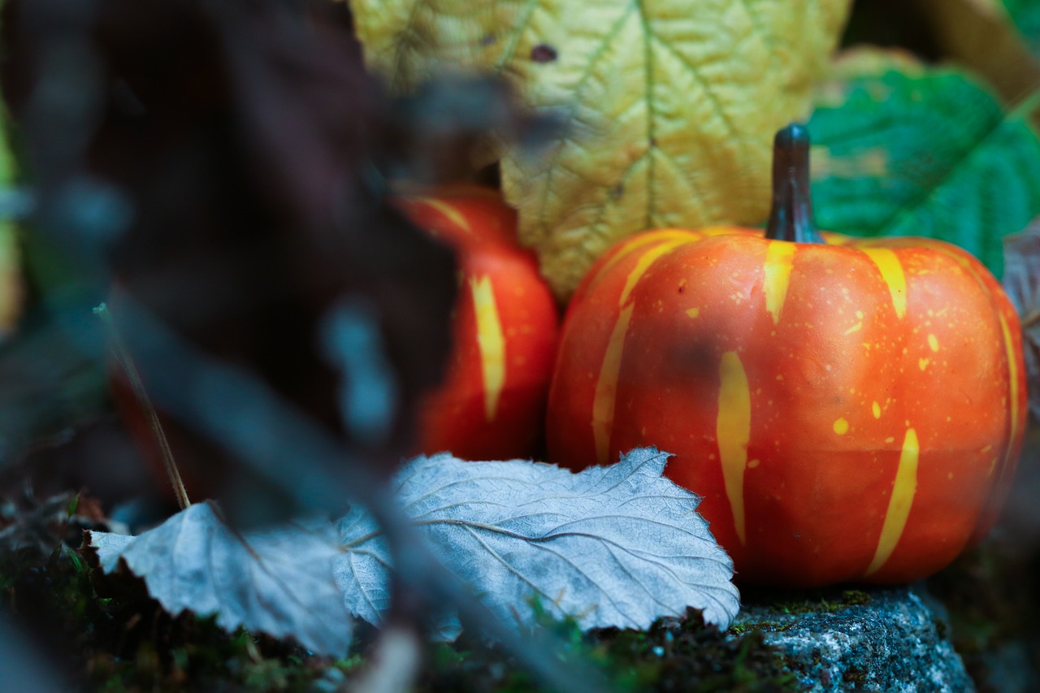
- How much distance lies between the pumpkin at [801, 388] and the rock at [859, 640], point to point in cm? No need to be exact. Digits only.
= 4
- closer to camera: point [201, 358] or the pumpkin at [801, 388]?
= point [201, 358]
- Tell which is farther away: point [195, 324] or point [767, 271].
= point [767, 271]
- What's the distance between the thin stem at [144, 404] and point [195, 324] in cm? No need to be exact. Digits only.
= 3
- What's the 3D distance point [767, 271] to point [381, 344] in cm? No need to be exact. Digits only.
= 9
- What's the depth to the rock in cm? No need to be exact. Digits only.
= 22
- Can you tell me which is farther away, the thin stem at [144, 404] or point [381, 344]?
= thin stem at [144, 404]
